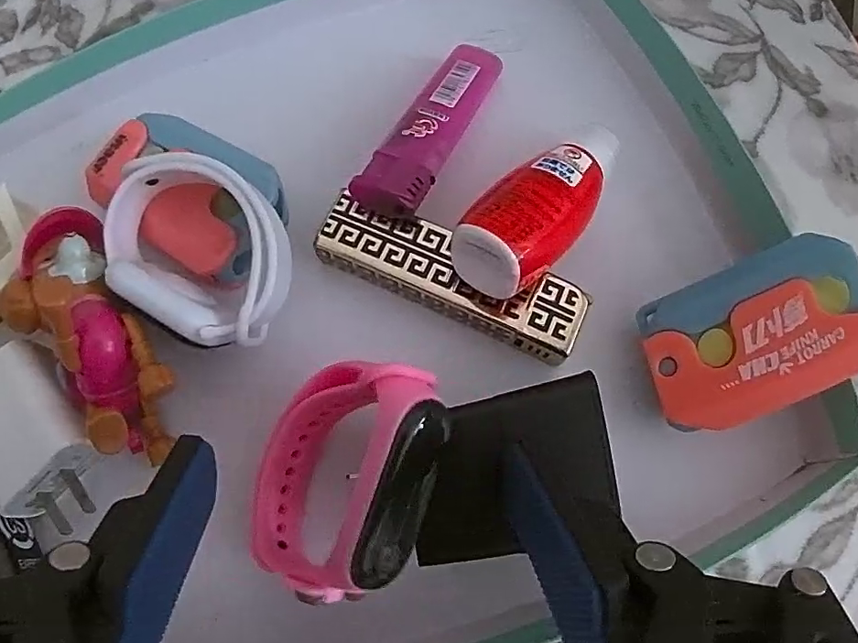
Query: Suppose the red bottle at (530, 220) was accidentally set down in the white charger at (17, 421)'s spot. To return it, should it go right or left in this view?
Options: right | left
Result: right
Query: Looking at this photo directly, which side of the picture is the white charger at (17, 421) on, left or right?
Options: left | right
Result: left
